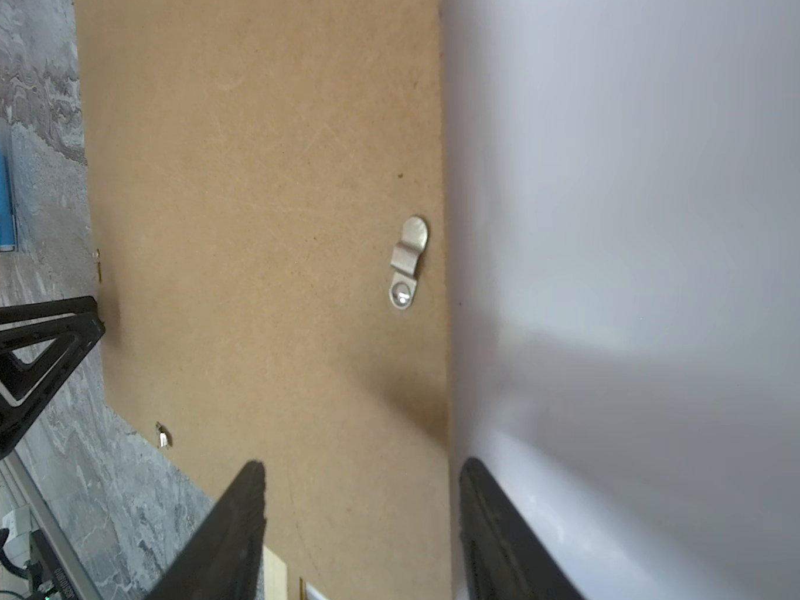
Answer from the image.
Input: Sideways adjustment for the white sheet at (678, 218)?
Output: Right by 7.3 centimetres.
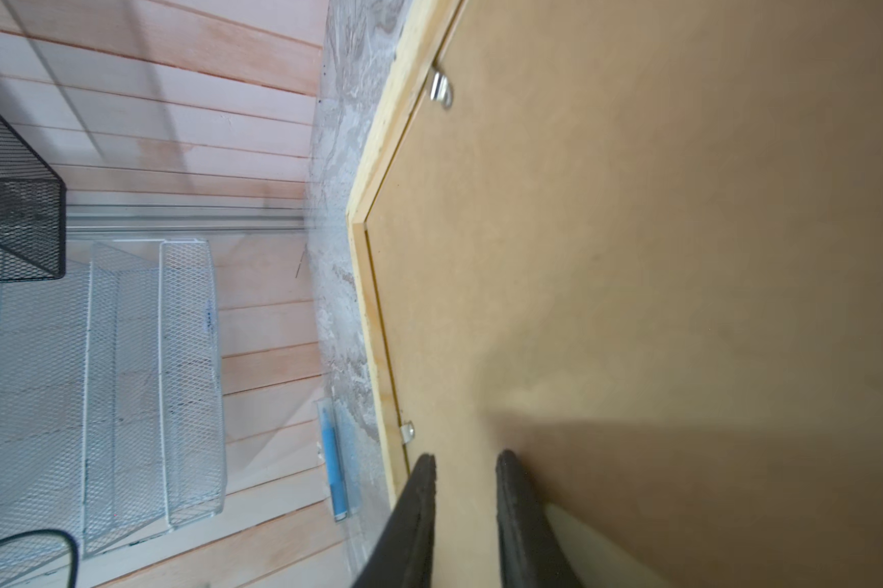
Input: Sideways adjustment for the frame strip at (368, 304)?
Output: Left by 5.2 centimetres.
